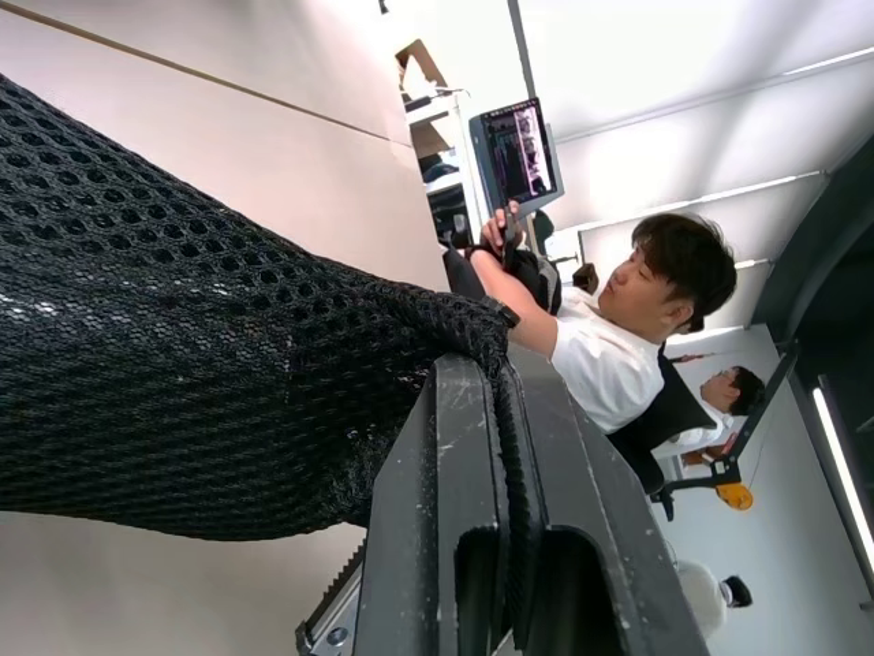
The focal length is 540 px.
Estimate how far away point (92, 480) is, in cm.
9.5
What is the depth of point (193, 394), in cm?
9.0
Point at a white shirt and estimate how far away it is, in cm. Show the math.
Location: (608, 368)
Edges: (558, 334), (649, 403)
Apparent span = √((649 - 558)² + (403 - 334)²) = 114 px
Real span ≈ 20.8 cm
Distance from the camera = focal length × real span / apparent span = 540 × 20.8 / 114 = 98.5 cm
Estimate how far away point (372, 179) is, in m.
0.44
